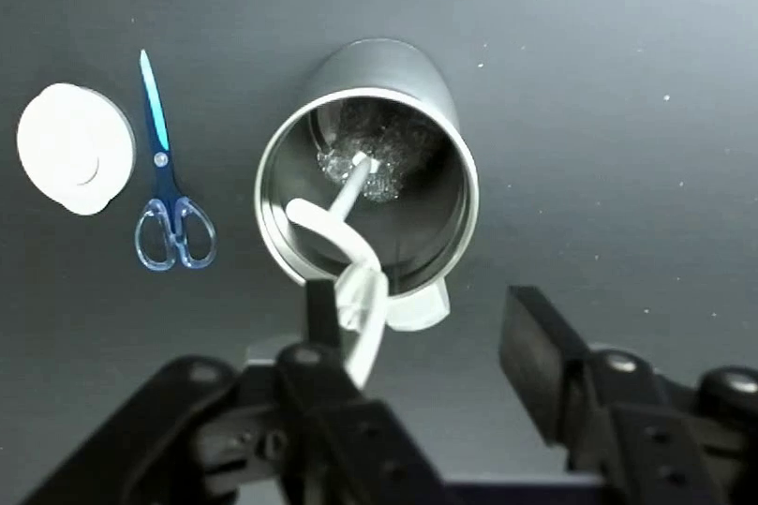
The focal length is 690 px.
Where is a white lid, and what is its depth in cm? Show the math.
Pixel: (72, 132)
Opposite edges: (31, 100), (120, 190)
Size in pixels = √((120 − 31)² + (190 − 100)²) = 127 px
Actual size ≈ 8.8 cm
Depth = focal length × actual size ÷ size in pixels = 690 × 8.8 ÷ 127 = 47.8 cm
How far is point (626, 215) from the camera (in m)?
0.474
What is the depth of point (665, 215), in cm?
47.0
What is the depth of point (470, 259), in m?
0.499
